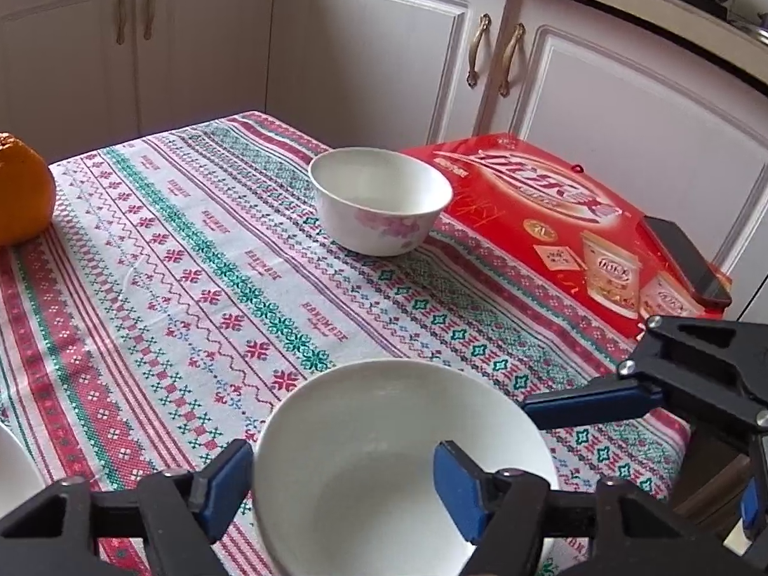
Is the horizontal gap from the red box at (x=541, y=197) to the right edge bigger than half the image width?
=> no
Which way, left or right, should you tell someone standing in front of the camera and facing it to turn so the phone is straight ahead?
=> left
